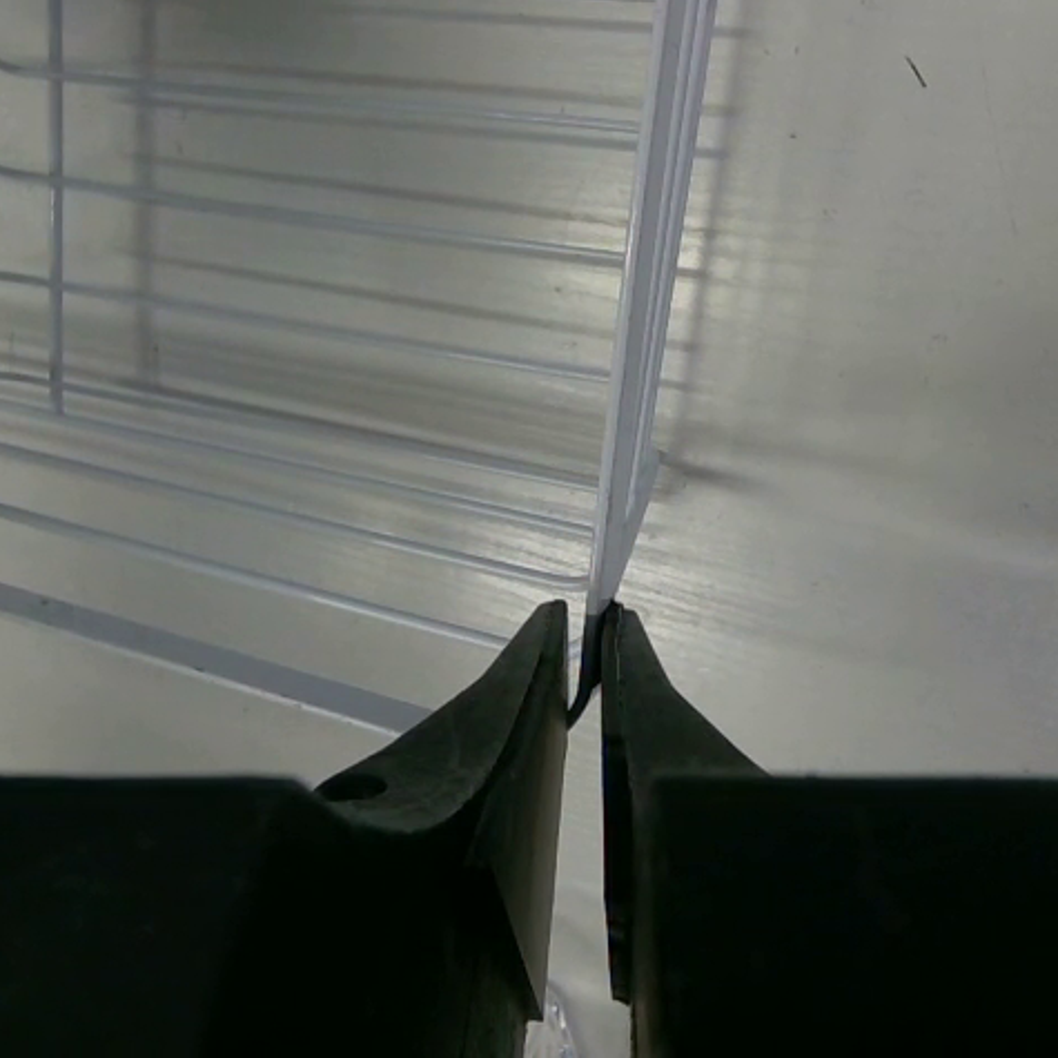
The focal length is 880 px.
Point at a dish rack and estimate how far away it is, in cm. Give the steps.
Location: (157, 435)
Edges: (301, 70), (301, 702)
Size in pixels = 702 - 70 = 632 px
Real size ≈ 20.3 cm
Depth = focal length × real size / size in pixels = 880 × 20.3 / 632 = 28.3 cm
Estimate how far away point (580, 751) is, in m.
0.277
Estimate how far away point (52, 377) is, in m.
0.306
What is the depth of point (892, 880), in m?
0.031
